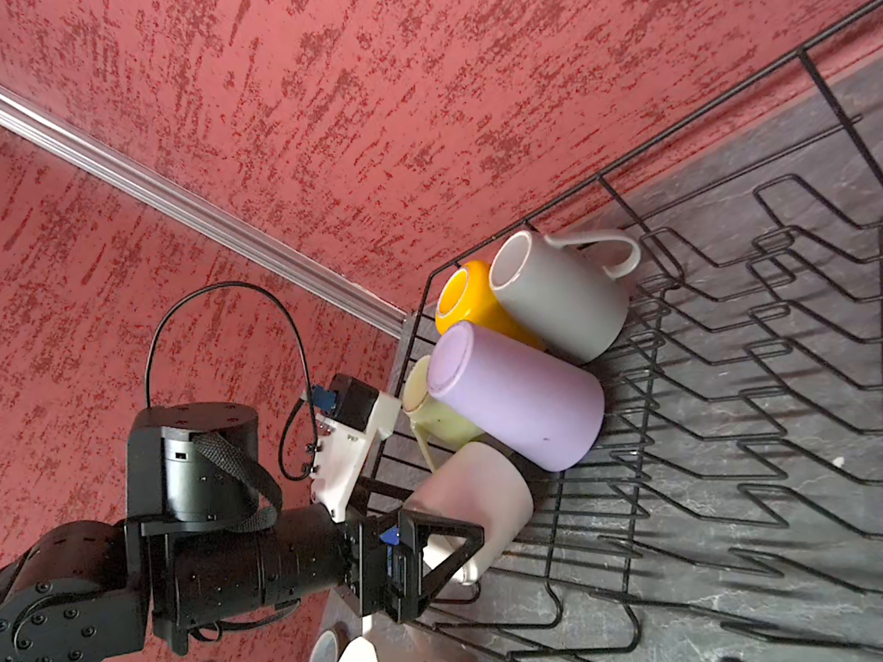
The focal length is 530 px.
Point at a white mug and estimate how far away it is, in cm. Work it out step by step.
Location: (473, 495)
Opposite edges: (436, 472), (506, 547)
Span in the image = √((506 - 436)² + (547 - 472)²) = 103 px
Physical span ≈ 7.8 cm
Distance from the camera = focal length · physical span / span in the image = 530 · 7.8 / 103 = 40.1 cm
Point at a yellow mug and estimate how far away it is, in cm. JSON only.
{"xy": [466, 299], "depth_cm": 48.4}
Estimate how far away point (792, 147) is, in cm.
40.3
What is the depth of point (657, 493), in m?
0.373
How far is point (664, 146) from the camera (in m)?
0.507
